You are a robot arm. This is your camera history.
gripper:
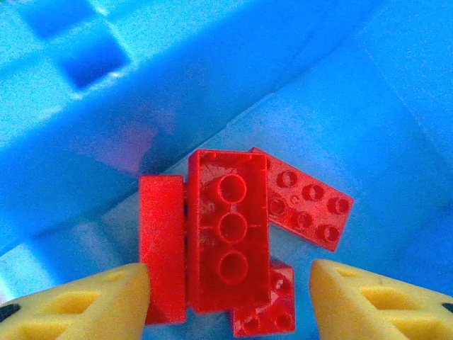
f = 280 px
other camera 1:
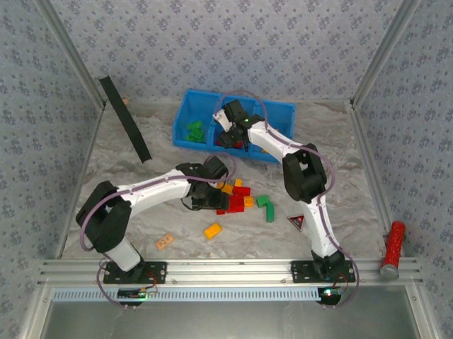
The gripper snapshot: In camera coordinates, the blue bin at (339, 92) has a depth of 17.9cm.
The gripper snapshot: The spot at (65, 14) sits 4.9cm from the camera.
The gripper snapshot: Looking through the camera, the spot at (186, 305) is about 11.8cm away.
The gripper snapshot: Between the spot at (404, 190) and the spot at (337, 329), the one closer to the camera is the spot at (337, 329).
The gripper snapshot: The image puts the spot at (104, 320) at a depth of 6.3cm.
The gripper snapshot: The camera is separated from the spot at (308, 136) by 17.1cm.
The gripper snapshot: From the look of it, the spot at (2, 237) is 7.8cm from the camera.
